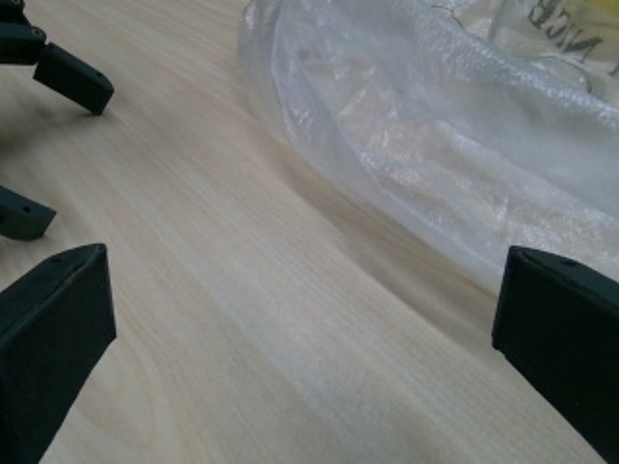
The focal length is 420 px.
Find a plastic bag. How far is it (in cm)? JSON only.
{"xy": [354, 60], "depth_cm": 19.1}
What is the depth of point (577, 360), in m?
0.074
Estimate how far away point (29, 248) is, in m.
0.194
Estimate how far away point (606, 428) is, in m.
0.069
